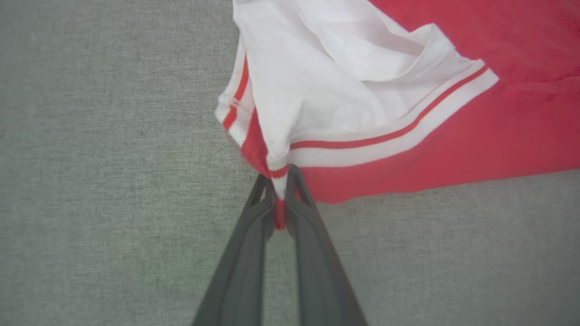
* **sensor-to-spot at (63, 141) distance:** 12.4 cm.
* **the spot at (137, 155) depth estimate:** 12.5 cm.
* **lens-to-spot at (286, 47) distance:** 13.2 cm.
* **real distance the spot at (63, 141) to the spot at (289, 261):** 14.8 cm.
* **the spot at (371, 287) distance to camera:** 12.5 cm.
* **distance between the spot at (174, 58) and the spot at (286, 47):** 7.1 cm.
